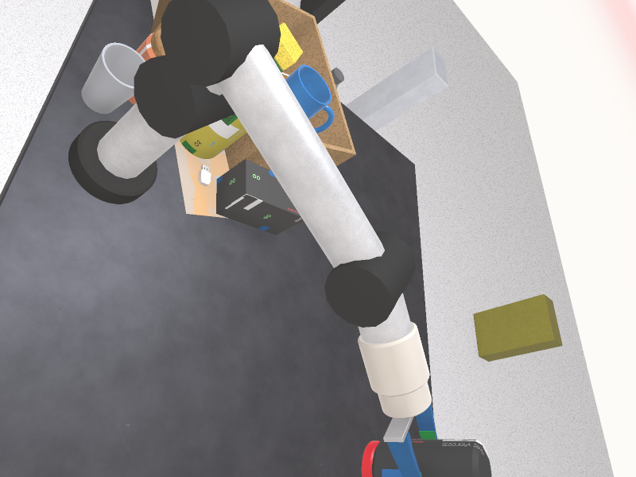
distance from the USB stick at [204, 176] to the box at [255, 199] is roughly 95mm
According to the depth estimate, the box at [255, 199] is 745mm from the camera.
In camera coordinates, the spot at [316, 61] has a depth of 966mm.
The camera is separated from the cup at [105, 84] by 636mm.
